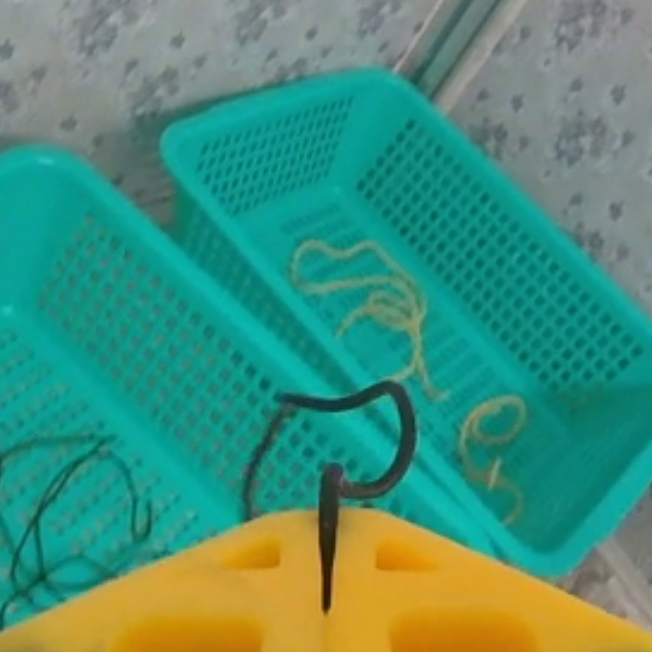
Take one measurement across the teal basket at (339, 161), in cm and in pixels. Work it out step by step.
Physical size ~ 35.8 cm
Edge pixels: (236, 98), (631, 506)
Size in pixels = sqrt((631 - 236)**2 + (506 - 98)**2) = 568 px
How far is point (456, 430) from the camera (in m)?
0.668
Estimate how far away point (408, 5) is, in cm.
71.2
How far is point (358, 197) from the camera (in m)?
0.786
